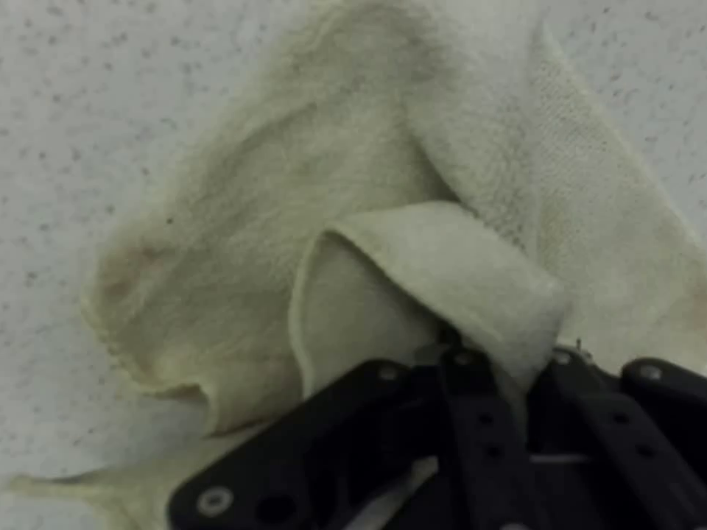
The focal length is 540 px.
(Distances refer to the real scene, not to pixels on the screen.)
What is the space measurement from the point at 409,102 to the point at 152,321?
94 mm

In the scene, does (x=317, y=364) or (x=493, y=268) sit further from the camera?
(x=317, y=364)

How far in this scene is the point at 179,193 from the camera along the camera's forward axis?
0.142 m

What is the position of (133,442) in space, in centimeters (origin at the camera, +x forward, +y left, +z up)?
(16.5, 6.6, -5.3)

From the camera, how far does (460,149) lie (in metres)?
0.148

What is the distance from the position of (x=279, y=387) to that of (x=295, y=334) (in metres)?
0.018

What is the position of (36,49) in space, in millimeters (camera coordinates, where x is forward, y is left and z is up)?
(126, 72, 49)

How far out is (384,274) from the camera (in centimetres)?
15.8

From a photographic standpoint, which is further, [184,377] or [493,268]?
[184,377]

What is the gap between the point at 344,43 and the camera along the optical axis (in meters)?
0.140

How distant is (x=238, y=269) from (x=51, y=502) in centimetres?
9.1

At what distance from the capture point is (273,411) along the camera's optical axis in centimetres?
16.7

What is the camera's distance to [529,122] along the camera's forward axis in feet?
0.505

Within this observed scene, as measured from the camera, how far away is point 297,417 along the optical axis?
105 mm

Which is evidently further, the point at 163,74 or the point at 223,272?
the point at 223,272

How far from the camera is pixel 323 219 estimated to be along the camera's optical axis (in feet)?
0.513

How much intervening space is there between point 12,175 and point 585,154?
15.9cm

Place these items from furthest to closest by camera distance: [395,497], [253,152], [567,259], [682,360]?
1. [682,360]
2. [567,259]
3. [253,152]
4. [395,497]

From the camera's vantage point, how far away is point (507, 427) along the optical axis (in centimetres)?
9.4

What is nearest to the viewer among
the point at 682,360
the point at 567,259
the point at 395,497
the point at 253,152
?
the point at 395,497

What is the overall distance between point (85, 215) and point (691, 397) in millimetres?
146

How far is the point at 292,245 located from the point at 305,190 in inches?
0.64

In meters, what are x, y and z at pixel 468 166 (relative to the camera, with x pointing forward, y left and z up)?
(0.149, -0.032, 0.027)
